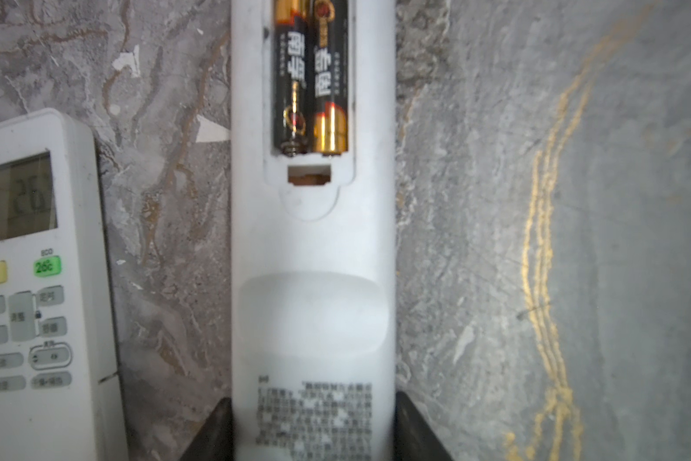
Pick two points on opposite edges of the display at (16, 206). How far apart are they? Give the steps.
Actual span ≈ 2.7 cm
Edge pixels: (7, 163), (23, 234)
Apparent span = √((23 - 7)² + (234 - 163)²) = 73 px
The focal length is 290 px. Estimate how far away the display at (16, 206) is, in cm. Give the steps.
Distance from the camera = focal length × actual span / apparent span = 290 × 2.7 / 73 = 10.7 cm
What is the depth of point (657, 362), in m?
0.083
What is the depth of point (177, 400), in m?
0.113
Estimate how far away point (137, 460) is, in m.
0.116
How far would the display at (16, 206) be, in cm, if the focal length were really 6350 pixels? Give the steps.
Distance from the camera = focal length × actual span / apparent span = 6350 × 2.7 / 73 = 234.9 cm
